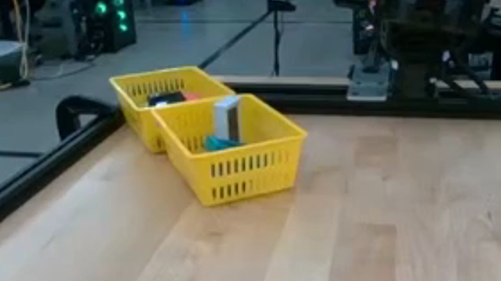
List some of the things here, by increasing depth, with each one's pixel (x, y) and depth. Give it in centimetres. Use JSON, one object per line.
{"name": "yellow plastic basket", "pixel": [269, 156], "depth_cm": 52.2}
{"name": "yellow plastic basket", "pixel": [135, 92], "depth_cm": 72.5}

